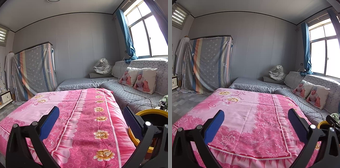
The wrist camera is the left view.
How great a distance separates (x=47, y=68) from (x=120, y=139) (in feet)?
7.228

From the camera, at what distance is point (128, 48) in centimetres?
162.7

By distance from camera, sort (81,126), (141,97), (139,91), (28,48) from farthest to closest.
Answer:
(28,48), (139,91), (141,97), (81,126)

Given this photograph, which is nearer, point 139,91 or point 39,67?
point 139,91

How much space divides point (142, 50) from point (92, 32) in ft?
5.704

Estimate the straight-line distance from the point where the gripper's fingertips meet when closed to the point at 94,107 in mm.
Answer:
301

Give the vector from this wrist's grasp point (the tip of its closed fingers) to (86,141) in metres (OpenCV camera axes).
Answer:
(-0.009, 0.140, 0.068)

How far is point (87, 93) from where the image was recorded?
635mm

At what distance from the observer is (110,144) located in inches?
6.74

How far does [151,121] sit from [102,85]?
4.061 ft

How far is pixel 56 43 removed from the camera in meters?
2.347

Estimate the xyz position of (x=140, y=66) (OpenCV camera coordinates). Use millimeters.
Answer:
(1048, -335, 1181)

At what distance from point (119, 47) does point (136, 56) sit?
1.083 metres

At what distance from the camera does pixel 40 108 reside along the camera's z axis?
1.517ft

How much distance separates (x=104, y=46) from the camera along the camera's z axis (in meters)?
2.457

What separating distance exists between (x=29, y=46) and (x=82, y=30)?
2111 mm

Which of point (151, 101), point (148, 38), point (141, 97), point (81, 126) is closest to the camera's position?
point (81, 126)

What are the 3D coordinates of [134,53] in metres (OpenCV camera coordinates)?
(1.253, -0.759, 1.586)

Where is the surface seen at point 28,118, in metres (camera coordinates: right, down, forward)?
(-0.317, 0.191, 0.336)

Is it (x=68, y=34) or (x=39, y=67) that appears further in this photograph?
(x=68, y=34)

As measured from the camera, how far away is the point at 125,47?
2.090 metres

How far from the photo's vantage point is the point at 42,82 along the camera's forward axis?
2043 millimetres

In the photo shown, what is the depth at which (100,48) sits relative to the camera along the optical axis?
246.3cm

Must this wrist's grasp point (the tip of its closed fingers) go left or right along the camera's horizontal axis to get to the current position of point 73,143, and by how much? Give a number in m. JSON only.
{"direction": "left", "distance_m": 0.052}

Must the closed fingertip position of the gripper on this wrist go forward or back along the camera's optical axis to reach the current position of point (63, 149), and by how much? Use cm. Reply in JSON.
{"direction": "forward", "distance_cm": 4.5}

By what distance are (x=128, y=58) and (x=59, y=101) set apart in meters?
2.264

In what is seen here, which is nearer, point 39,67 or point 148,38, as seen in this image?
point 148,38
